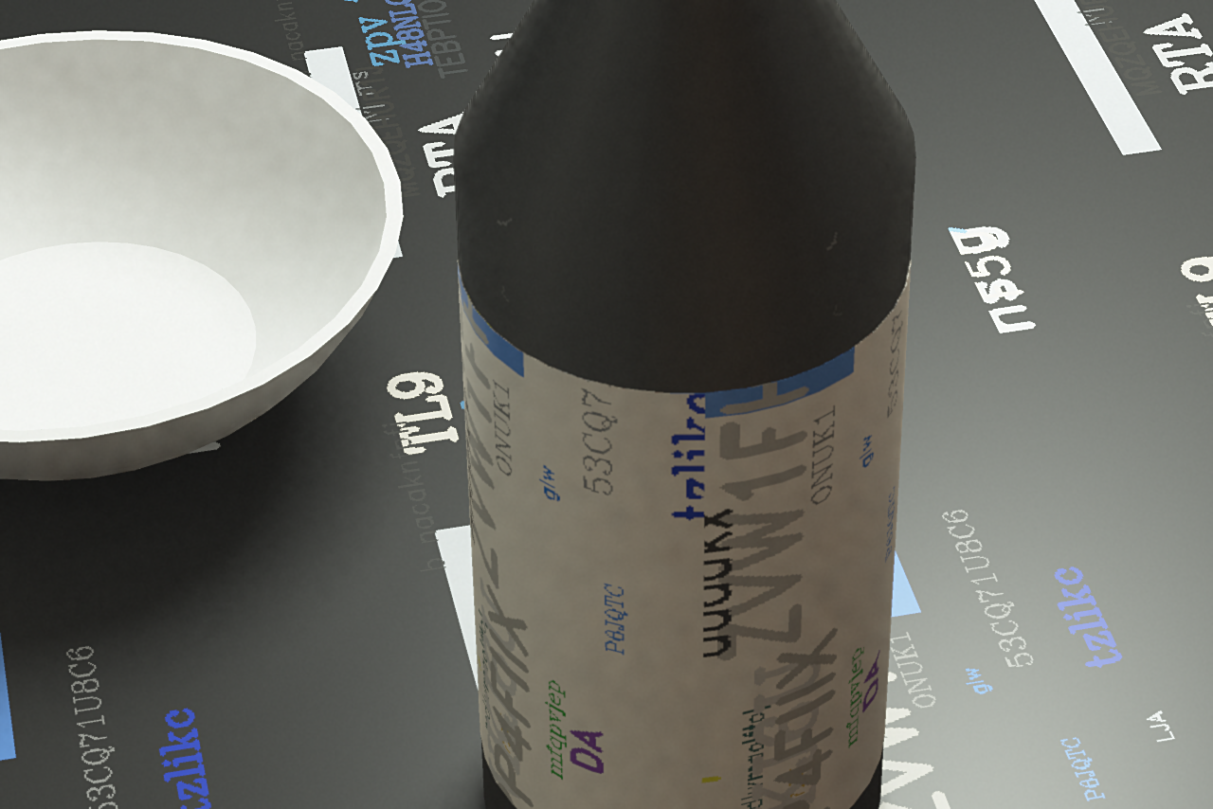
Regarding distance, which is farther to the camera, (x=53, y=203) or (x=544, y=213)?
(x=53, y=203)

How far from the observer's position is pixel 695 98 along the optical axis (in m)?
0.463

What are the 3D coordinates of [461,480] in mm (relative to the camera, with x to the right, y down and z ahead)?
(-26, 14, 635)

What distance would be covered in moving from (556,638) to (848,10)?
10.59 inches

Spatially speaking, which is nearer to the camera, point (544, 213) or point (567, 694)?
point (544, 213)

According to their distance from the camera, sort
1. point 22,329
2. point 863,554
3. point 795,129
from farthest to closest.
point 22,329, point 863,554, point 795,129

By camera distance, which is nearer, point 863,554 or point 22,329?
point 863,554

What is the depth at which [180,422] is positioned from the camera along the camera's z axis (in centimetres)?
59.9

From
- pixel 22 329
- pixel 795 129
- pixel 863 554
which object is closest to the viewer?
pixel 795 129

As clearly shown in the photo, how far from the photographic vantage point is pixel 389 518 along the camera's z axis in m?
0.627

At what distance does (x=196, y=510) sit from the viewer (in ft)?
2.066

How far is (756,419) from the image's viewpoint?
0.485 meters

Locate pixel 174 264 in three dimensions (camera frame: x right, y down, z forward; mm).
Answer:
(-84, -27, 679)

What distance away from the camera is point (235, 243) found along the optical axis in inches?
26.68

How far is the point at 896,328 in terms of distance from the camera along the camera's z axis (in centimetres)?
49.9

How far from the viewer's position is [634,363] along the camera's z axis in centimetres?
47.8

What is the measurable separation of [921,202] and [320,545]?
0.152 metres

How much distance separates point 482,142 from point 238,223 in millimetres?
203

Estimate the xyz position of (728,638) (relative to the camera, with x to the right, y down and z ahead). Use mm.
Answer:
(18, 34, 511)

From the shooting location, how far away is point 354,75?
2.412ft

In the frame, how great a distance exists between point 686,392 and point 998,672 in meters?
0.136

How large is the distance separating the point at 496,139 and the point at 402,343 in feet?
0.619

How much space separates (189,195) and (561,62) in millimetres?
227
